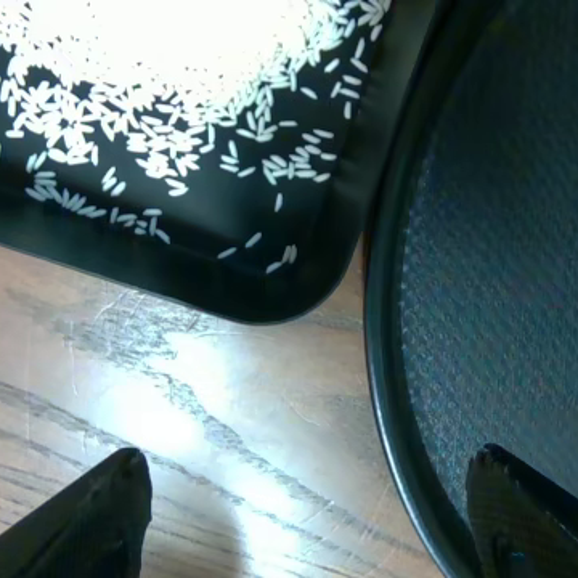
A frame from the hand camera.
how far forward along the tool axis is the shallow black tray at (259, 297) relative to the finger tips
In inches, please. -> about 3.3 inches
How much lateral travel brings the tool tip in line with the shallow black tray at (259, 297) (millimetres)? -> left 16 millimetres
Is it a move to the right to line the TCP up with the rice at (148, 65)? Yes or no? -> no
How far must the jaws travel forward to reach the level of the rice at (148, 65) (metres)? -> about 0.105 metres
